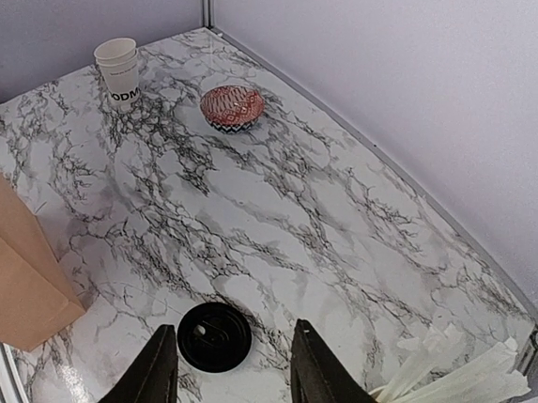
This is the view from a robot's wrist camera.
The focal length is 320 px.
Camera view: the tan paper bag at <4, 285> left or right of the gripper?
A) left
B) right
A) left
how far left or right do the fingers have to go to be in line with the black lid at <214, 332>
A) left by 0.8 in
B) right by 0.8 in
A) left by 0.8 in
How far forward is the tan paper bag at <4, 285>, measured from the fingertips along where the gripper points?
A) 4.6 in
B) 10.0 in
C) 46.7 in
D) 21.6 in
A) 4.6 in
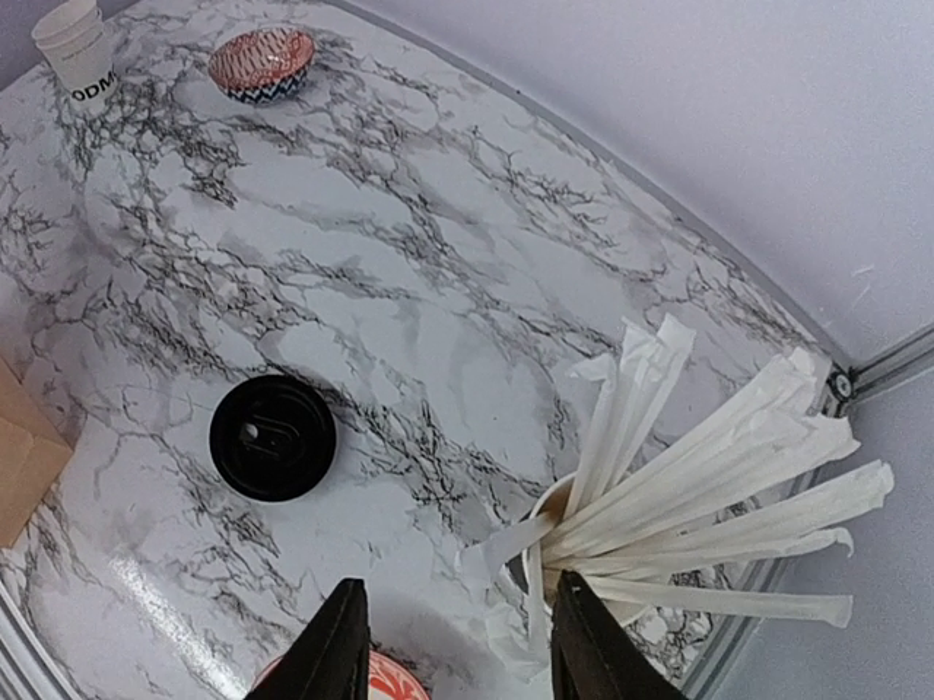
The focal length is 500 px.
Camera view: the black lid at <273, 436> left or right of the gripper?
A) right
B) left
B) left
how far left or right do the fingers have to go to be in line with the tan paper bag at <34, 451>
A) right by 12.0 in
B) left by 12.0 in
B) left by 12.0 in
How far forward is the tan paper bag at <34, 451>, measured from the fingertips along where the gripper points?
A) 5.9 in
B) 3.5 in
A) 5.9 in
